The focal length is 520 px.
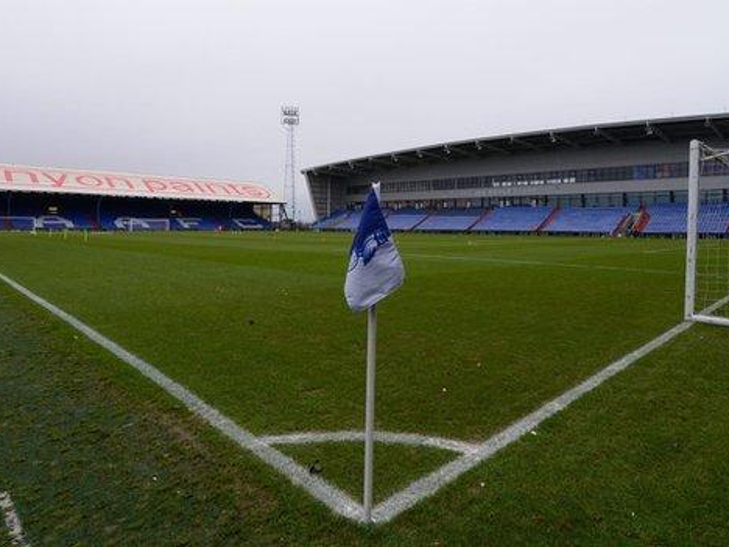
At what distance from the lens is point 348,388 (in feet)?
16.0

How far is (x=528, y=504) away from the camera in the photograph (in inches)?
113

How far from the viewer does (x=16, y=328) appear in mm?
7535

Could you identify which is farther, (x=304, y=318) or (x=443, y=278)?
(x=443, y=278)

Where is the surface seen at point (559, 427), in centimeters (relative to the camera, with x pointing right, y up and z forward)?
(148, -117, 394)

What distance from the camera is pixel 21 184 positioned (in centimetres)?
6725

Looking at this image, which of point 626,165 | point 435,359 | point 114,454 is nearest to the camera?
point 114,454

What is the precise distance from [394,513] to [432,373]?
8.56 ft

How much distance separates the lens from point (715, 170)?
51563 mm

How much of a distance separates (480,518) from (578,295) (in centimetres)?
884

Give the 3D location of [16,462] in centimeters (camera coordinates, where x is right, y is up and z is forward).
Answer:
(-229, -124, 342)

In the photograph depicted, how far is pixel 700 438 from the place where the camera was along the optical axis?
375cm

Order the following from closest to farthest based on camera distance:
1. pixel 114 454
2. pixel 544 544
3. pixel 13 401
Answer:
pixel 544 544
pixel 114 454
pixel 13 401

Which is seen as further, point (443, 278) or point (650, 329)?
point (443, 278)

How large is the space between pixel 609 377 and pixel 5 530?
16.3 ft

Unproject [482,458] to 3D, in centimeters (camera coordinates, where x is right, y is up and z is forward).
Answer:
(78, -122, 343)

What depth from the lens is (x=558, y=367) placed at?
5.54m

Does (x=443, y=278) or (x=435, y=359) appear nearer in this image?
(x=435, y=359)

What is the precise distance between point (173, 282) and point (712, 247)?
107 feet

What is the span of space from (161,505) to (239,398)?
1658 millimetres

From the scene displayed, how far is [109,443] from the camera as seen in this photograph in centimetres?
371

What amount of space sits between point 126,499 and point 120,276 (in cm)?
1204

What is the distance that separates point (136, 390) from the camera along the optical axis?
4.78 m
